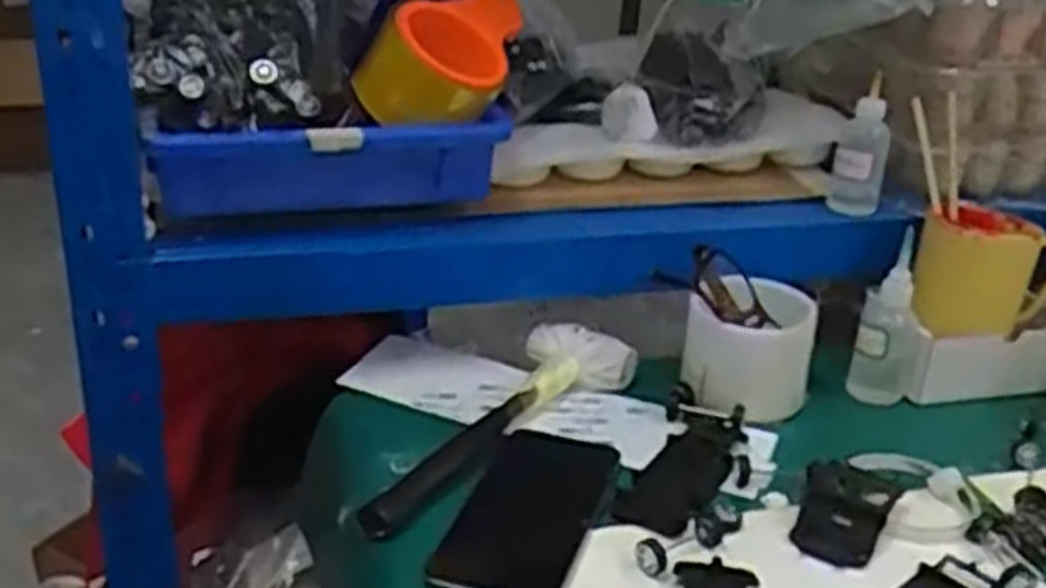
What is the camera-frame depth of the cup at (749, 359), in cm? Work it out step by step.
Edges: (751, 276), (751, 422)
Real size parallel to the image plane ≈ 10.3 cm
Apparent size = 422 − 276 = 146 px
Focal length ≈ 1100 px
Distance = focal length × real size / apparent size = 1100 × 10.3 / 146 = 77.6 cm
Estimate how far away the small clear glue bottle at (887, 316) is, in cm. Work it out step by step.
Edges: (910, 226), (872, 405)
Real size parallel to the image plane ≈ 13.3 cm
Apparent size = √((910 − 872)² + (405 − 226)²) = 183 px
Distance = focal length × real size / apparent size = 1100 × 13.3 / 183 = 79.9 cm
